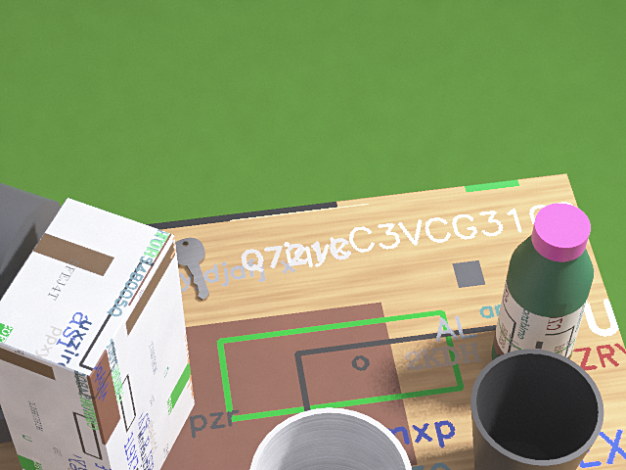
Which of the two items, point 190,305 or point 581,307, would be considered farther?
point 190,305

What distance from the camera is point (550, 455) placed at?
83.2 cm

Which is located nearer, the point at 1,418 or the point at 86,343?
the point at 86,343

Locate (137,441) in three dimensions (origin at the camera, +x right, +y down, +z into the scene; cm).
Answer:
(-9.5, 11.1, 77.1)

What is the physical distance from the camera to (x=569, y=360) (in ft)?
2.555

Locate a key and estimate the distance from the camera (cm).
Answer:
(193, 262), 91.4 cm

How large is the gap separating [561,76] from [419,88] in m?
0.213

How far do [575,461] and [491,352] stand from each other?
0.140 metres

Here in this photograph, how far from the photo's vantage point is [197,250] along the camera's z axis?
3.019 ft

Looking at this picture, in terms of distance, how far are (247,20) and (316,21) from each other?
104mm

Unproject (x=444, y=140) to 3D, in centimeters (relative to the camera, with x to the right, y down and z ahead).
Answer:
(18.7, -13.4, 203.6)

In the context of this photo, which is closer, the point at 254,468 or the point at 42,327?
the point at 42,327

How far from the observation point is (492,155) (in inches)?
79.57

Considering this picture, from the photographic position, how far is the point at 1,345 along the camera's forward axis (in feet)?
2.231

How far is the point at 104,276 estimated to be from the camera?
2.304ft

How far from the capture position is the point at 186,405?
0.841 meters

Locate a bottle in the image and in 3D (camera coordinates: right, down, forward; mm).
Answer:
(547,285), at (128, 28, 784)

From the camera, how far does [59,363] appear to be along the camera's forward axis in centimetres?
67.3

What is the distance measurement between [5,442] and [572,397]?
0.328 metres
